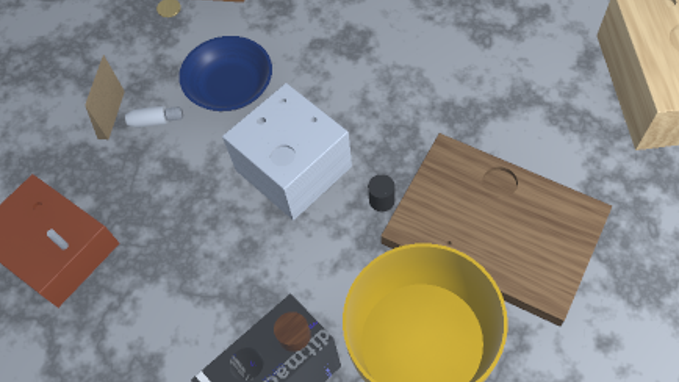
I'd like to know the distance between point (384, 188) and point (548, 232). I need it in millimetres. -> Approximately 130 millimetres.
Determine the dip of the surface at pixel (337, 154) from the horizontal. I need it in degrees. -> Approximately 89 degrees.
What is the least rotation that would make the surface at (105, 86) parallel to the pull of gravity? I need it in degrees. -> Approximately 0 degrees.
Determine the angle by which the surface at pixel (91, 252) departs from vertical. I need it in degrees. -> Approximately 1 degree.
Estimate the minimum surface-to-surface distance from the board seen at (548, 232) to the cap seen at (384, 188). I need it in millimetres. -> Approximately 6 millimetres.
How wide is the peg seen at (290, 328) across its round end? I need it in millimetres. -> Approximately 21 millimetres.
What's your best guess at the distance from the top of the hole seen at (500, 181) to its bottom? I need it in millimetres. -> Approximately 5 millimetres.
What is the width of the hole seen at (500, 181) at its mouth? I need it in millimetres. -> Approximately 28 millimetres.
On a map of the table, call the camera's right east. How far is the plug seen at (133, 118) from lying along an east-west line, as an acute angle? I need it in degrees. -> Approximately 6 degrees.
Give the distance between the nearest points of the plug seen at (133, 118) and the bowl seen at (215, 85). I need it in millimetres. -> Approximately 11 millimetres.
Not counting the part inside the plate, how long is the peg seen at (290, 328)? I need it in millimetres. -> Approximately 15 millimetres.
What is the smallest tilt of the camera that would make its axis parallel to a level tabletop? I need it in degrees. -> Approximately 61 degrees.
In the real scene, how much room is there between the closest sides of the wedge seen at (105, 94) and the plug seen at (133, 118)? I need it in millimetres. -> Approximately 13 millimetres.
